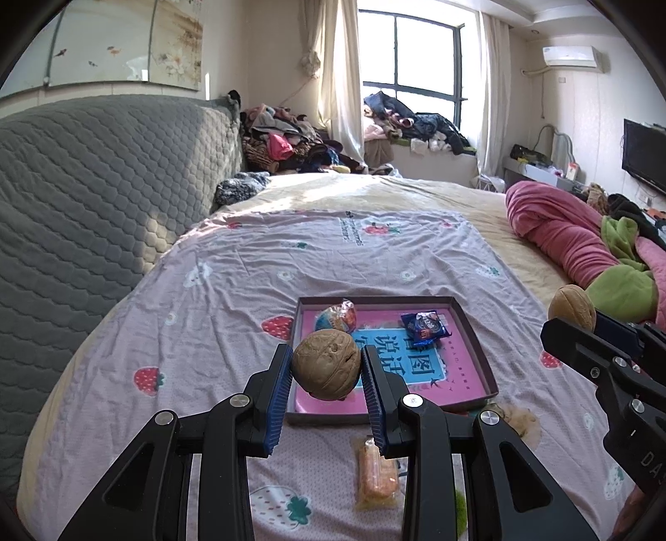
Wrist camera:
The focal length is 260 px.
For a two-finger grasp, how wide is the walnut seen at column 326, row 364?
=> 3.0 centimetres
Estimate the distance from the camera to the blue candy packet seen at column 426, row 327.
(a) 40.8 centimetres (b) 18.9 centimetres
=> (a)
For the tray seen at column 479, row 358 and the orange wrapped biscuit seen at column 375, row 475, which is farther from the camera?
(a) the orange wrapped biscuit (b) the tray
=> (b)
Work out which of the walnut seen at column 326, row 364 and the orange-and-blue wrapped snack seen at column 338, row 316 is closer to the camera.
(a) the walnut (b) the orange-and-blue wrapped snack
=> (a)
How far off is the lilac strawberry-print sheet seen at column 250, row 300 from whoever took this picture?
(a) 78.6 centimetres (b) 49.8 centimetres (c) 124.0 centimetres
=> (b)
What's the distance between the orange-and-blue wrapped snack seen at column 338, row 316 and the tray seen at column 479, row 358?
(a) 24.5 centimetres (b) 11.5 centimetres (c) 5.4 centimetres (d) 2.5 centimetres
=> (a)
